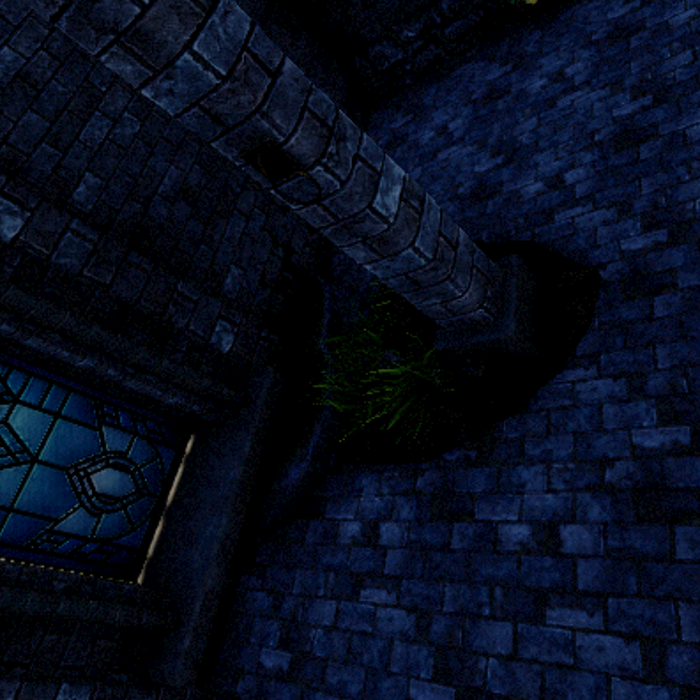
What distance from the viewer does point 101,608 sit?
439cm

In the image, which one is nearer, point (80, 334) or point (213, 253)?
point (80, 334)

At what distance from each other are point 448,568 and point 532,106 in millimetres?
4431

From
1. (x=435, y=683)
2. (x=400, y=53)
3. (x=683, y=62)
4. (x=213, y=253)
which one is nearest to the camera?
(x=435, y=683)

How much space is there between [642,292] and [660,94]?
1987 millimetres

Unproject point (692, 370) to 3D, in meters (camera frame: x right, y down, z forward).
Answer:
(2.14, 0.12, 3.31)

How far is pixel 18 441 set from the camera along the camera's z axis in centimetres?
478

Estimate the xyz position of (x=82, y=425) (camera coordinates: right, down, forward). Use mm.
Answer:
(-2132, 558, 5102)

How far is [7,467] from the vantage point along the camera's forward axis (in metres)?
4.71

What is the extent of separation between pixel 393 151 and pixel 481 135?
1.46 metres

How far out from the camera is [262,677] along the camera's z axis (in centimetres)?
480

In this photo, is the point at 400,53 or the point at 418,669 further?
the point at 400,53

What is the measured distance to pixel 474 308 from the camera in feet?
12.6

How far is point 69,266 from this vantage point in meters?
4.70

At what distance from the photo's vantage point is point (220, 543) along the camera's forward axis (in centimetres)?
495

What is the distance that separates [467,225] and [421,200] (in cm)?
207

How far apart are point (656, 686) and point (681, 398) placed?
1.52m

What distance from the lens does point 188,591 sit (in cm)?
488

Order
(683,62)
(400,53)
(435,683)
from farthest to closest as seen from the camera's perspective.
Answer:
(400,53) > (683,62) > (435,683)

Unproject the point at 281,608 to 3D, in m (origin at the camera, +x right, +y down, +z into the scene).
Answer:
(-0.49, 2.02, 4.97)

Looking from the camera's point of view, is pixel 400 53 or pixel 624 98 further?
pixel 400 53

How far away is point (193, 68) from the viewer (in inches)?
97.7

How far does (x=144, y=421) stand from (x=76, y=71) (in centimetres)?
310
